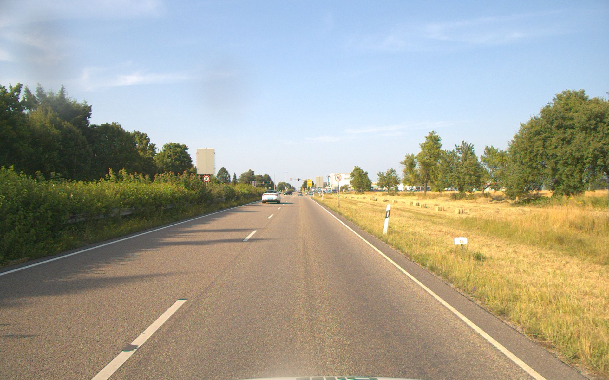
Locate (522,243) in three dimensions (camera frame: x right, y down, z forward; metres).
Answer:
(6.50, 1.64, 15.62)

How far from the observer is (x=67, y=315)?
6131mm

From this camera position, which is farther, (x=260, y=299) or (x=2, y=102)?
(x=2, y=102)

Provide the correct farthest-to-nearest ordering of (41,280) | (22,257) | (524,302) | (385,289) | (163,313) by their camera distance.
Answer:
(22,257), (41,280), (385,289), (524,302), (163,313)

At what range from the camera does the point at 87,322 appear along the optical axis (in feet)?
19.1

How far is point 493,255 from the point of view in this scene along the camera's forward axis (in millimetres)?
12627

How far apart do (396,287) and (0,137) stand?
4208cm

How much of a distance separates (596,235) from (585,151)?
30.9 m

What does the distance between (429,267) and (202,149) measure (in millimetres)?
33933

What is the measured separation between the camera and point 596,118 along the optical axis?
43.0 meters

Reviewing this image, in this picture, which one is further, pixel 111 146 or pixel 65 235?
pixel 111 146

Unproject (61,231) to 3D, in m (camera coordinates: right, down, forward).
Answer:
(-6.77, 1.17, 14.00)

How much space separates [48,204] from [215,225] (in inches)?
353

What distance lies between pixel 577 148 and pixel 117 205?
3714 cm

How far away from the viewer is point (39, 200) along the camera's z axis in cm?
1219

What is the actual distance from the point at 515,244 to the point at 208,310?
11.6 meters

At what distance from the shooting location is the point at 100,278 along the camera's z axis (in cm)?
860

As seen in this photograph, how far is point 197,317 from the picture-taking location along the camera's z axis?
6.17 metres

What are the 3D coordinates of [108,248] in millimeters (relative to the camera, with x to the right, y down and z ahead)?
(-5059, 1489, 12911)

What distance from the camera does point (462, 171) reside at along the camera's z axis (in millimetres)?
65859

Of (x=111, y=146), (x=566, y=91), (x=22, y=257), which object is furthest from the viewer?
(x=111, y=146)

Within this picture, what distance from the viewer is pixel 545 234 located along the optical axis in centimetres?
1590
